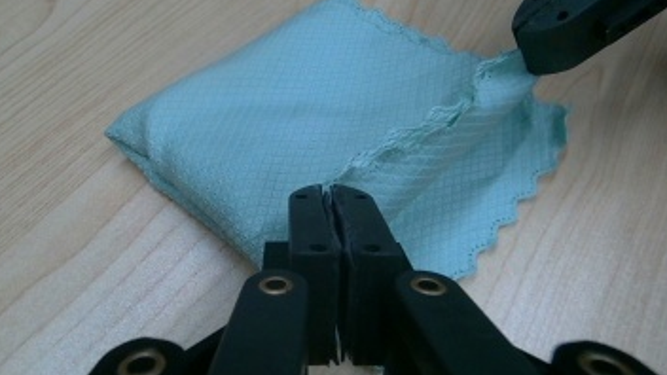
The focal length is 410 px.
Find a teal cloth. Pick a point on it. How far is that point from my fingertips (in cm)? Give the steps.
Where the fingertips would meet: pixel (321, 224), depth ~ 11.4 cm
Teal cloth: pixel (345, 103), depth ~ 15.7 cm
Ahead = object depth - fingertip depth = 15.7 - 11.4 = 4.3 cm
Right of the fingertips ~ 1.3 cm
Down from the fingertips ~ -4.3 cm
Distance = sqrt(ahead**2 + right**2 + down**2) = sqrt(4.3**2 + 1.3**2 + (-4.3)**2) = 6.2 cm
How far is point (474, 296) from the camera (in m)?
0.129
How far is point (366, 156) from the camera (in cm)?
10.7
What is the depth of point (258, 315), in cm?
6.5
